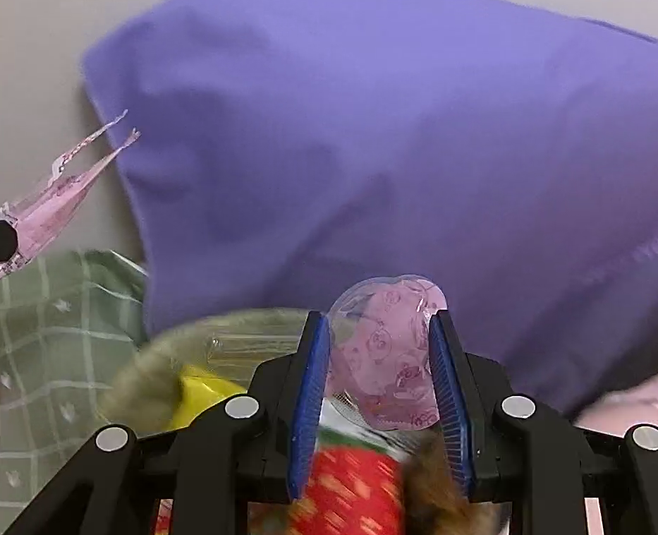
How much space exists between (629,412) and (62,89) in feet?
2.632

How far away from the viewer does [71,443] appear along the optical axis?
0.301m

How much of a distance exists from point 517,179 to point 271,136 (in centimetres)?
20.2

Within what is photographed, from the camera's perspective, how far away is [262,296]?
0.314 m

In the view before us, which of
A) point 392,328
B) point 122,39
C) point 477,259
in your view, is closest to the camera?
point 392,328

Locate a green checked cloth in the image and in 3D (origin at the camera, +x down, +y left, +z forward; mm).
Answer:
(23,364), at (98, 286, 328)

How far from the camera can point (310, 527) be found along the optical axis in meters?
0.204

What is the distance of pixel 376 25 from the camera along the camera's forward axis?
302 mm

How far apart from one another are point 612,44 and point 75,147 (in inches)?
23.62

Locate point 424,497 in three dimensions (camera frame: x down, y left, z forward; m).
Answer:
(0.135, -0.052, 0.225)

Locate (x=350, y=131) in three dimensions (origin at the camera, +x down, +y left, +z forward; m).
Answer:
(-0.092, -0.014, 0.287)

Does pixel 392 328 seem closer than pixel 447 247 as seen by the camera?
Yes

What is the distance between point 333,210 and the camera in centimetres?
29.4

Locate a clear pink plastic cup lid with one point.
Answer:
(386, 350)

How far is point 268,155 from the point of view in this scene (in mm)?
286

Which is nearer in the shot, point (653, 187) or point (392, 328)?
point (392, 328)

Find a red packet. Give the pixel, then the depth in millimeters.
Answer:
[348,526], 199 millimeters

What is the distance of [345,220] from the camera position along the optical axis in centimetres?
29.7

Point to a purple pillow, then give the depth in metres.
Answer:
(432, 173), 0.305 metres

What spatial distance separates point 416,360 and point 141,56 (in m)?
0.283

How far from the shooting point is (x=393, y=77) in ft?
0.967
